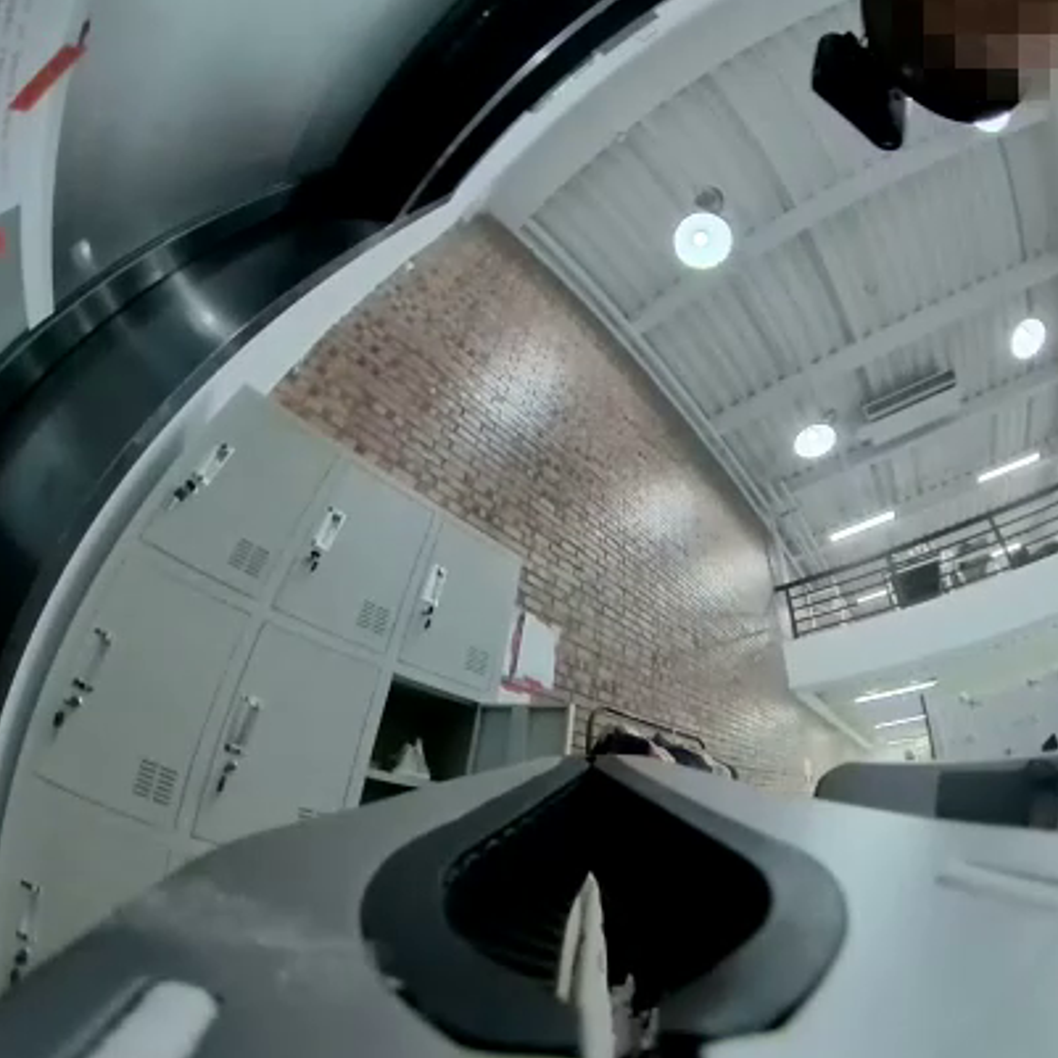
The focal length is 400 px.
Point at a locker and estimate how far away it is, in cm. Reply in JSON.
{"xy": [368, 536], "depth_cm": 87.8}
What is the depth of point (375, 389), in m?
1.51
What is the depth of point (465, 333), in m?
2.06
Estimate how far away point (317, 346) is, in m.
1.36
